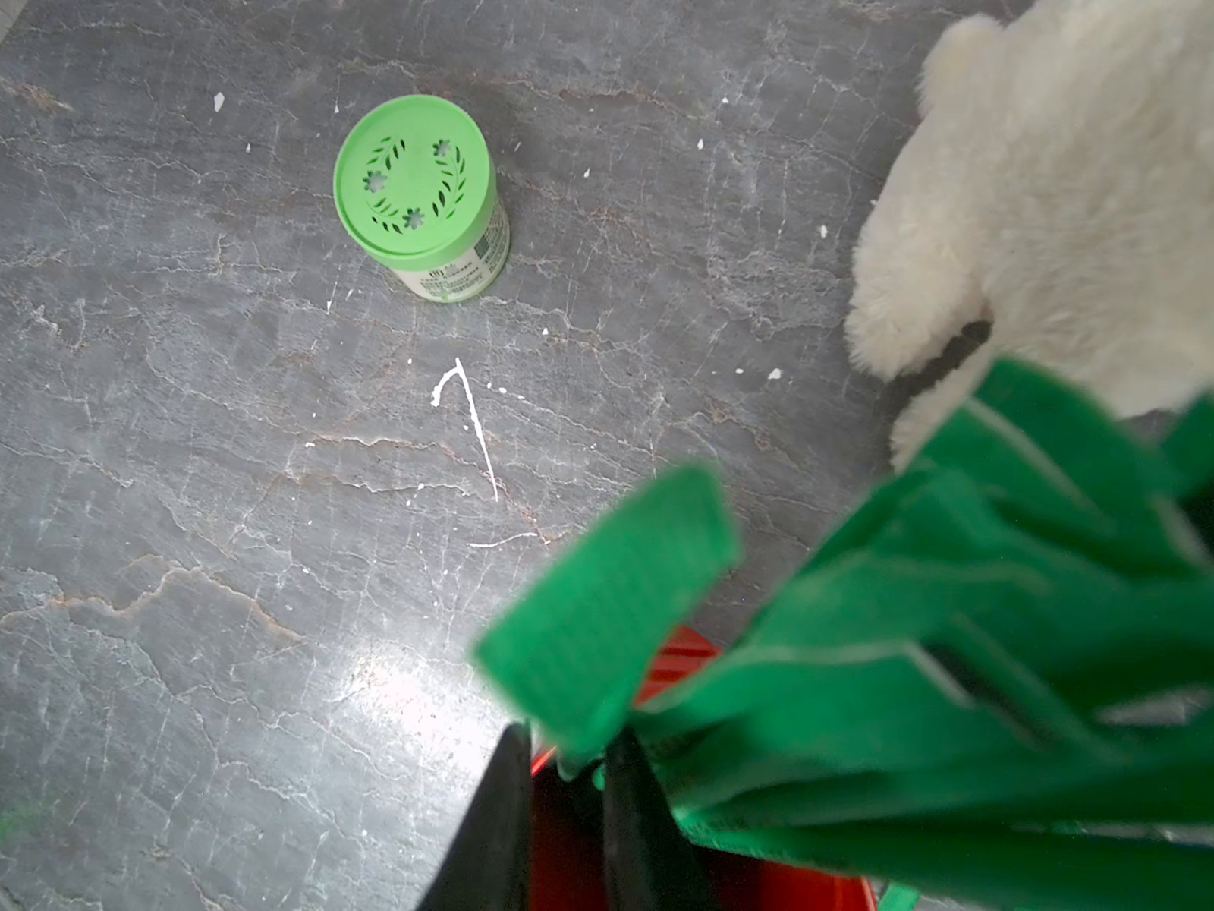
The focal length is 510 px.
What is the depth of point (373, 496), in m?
0.253
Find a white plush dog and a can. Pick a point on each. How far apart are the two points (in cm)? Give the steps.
White plush dog: at (1083, 213), depth ≈ 14.6 cm
Can: at (415, 187), depth ≈ 21.2 cm
Offset across the image ≈ 21.6 cm
Depth offset = 21.2 - 14.6 = 6.6 cm
Straight-line distance = √(offset across the image² + depth offset²) = √(21.6² + 6.6²) = 22.6 cm
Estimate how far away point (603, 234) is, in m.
0.253
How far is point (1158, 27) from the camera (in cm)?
13.7
